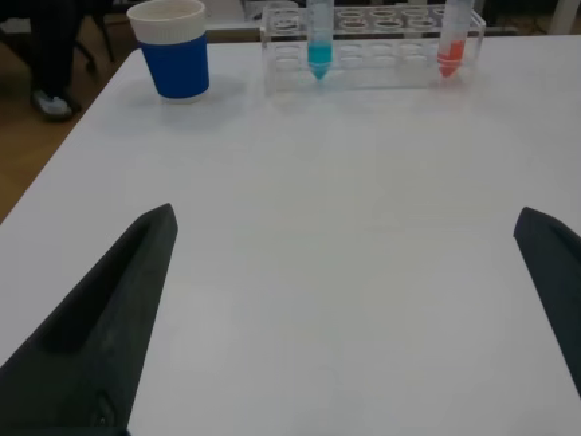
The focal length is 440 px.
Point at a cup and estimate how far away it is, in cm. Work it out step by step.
Pixel: (168, 58)
Opposite edges: (142, 52), (205, 49)
Apparent span = sqrt((205 - 142)^2 + (52 - 49)^2) = 63 px
True span: about 6.4 cm
Distance = focal length * true span / apparent span = 440 * 6.4 / 63 = 44.7 cm
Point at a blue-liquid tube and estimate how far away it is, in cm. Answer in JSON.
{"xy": [317, 58], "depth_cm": 47.2}
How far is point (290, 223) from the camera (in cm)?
33.5
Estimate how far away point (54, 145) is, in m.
1.789
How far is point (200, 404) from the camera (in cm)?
23.2
